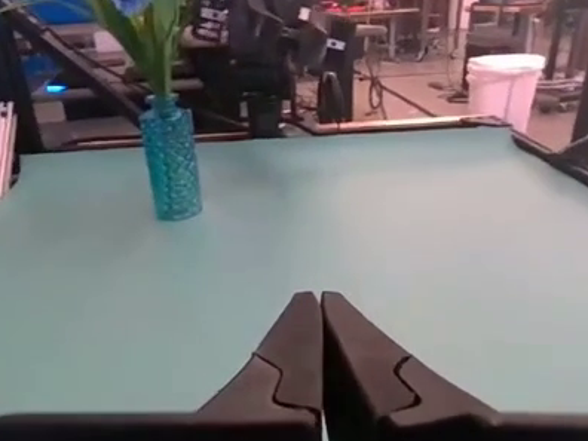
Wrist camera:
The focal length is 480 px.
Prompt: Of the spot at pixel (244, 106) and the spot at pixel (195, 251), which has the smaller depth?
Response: spot at pixel (195, 251)

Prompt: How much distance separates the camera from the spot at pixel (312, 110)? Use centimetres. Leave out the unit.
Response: 75.7

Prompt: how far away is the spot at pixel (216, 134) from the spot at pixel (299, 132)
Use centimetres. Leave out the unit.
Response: 13.4

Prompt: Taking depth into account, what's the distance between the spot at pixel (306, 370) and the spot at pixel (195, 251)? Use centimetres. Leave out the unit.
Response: 37.8

